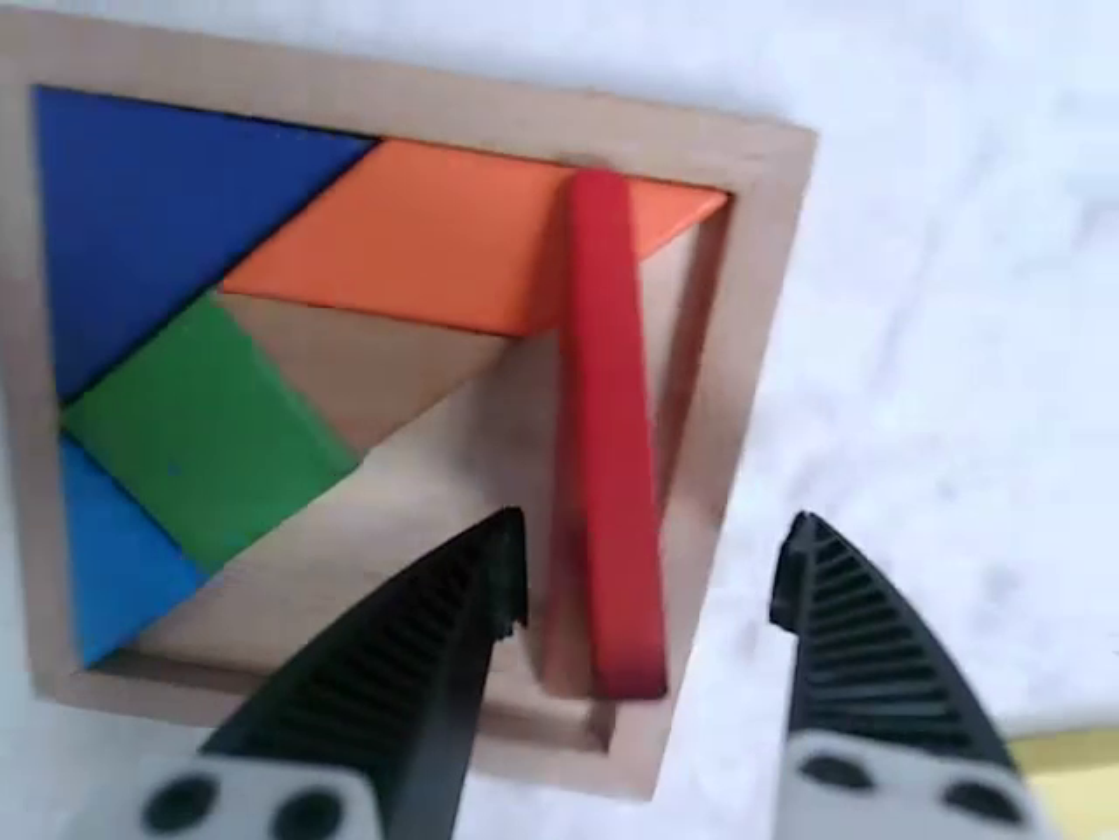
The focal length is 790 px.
> Give me the range from the camera to the green square. Roughly is fine.
Roughly 5 inches.
> From where this photo was taken, how far away is the square wooden tray? Roughly is fine.
Roughly 5 inches.
